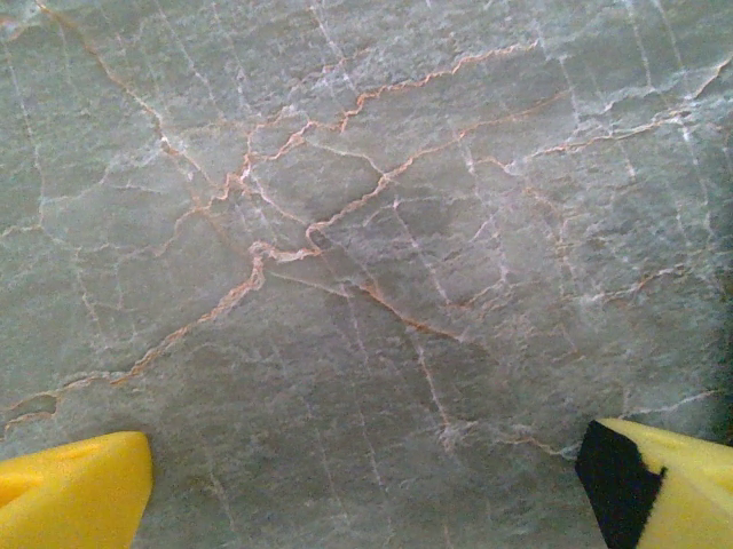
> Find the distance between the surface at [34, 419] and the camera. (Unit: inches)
Approximately 3.8 in.
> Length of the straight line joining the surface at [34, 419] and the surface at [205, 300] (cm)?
About 4.6 cm, straight-line.
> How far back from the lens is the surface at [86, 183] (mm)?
The depth is 92 mm.
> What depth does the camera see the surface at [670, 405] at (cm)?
About 9.2 cm from the camera.
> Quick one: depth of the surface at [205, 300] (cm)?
Its depth is about 9.3 cm.
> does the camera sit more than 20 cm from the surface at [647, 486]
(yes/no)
no
